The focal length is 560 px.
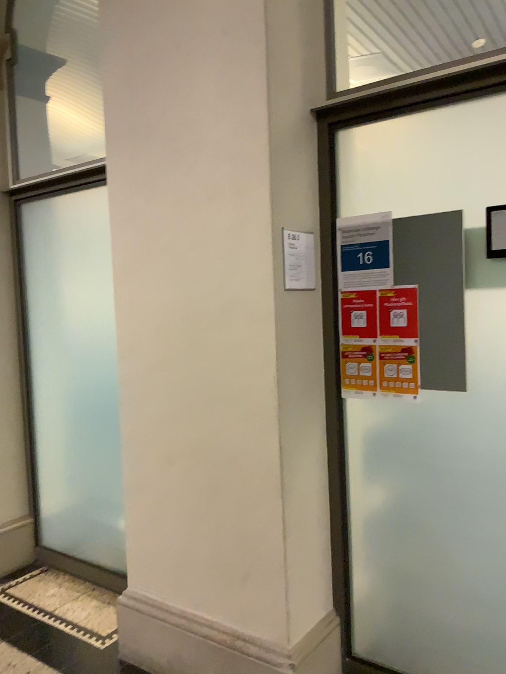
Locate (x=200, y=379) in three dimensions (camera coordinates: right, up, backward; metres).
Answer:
(-0.19, -0.19, -2.11)

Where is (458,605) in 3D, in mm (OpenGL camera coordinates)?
(711, -950, -1931)

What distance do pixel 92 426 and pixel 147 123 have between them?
65.0 inches

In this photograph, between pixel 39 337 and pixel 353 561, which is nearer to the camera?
pixel 353 561

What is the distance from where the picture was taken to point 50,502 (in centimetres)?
340

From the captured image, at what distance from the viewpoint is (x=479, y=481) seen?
1870mm

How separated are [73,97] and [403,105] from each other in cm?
231

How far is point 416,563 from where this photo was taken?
6.61 feet

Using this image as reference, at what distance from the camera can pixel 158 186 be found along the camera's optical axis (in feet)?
7.13

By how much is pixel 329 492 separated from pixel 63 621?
1462mm

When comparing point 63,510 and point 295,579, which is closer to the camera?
point 295,579

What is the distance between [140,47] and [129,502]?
185 centimetres

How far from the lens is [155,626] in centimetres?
230

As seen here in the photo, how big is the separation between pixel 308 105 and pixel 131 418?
1.41m

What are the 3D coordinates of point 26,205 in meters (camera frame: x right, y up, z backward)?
(-1.31, 0.72, -3.26)

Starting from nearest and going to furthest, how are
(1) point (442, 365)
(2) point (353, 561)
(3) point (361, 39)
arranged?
(1) point (442, 365) < (2) point (353, 561) < (3) point (361, 39)

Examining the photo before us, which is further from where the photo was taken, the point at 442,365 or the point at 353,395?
the point at 353,395

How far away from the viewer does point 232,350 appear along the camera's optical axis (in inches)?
79.2

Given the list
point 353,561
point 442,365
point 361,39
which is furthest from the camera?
point 361,39

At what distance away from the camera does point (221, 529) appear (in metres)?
2.10

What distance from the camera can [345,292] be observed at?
2.11 metres

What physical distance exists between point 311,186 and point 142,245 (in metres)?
0.71

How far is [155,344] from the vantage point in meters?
2.23
